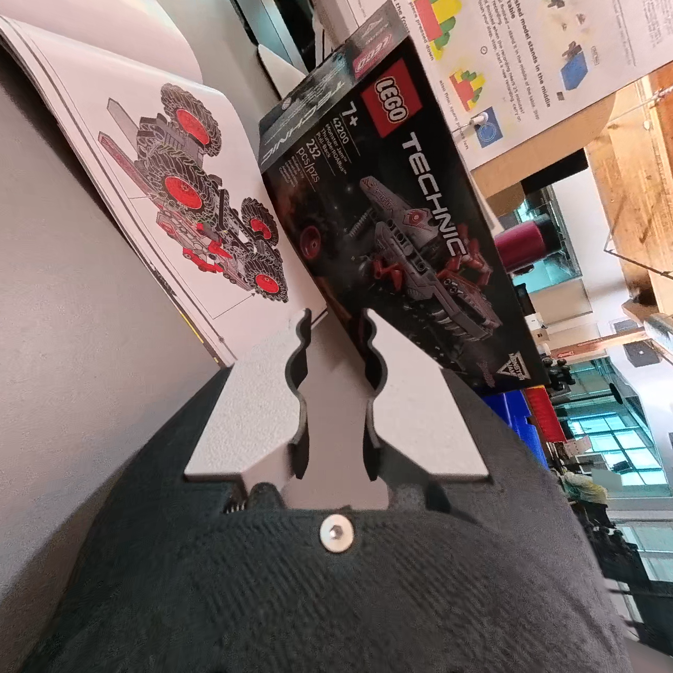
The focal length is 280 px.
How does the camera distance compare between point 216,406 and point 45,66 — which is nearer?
point 216,406

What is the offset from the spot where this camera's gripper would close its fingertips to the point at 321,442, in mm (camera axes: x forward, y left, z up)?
(43, 10, -88)

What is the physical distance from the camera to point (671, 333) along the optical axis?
13.538ft

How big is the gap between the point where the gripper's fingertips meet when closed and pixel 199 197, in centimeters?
11.2

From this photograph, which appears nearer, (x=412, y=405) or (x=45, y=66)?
(x=412, y=405)

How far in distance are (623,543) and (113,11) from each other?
3.59m

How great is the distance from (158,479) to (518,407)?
580mm

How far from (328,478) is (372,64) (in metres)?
0.27

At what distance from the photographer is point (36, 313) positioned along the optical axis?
100 mm

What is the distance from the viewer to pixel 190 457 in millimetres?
66

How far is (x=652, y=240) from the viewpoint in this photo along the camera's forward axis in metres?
4.79

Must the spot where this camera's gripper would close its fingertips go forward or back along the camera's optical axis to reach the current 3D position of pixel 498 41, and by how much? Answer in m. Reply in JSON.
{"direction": "forward", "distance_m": 0.119}

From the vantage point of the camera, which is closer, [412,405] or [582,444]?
[412,405]

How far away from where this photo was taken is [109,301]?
0.393ft

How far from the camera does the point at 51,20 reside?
0.13m

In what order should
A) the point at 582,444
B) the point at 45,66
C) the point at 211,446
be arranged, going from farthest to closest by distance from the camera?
the point at 582,444 → the point at 45,66 → the point at 211,446

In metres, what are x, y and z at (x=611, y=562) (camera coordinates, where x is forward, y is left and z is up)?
(2.439, -2.372, -1.954)

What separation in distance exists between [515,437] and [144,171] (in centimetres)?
19.8

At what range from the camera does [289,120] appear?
0.776 ft

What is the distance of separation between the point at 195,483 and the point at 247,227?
18.6 cm

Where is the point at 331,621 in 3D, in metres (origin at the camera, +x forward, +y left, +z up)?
(0.040, 0.001, -0.041)

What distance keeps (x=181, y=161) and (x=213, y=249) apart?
5.2 centimetres

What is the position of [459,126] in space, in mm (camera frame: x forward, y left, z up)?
(284, -124, 211)

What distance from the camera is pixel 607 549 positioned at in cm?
221.4

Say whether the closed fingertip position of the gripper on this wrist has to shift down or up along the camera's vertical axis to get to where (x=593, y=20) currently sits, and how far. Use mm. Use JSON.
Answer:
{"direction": "up", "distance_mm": 289}

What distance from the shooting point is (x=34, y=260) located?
10.5cm

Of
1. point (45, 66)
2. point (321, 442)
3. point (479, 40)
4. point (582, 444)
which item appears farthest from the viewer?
point (582, 444)
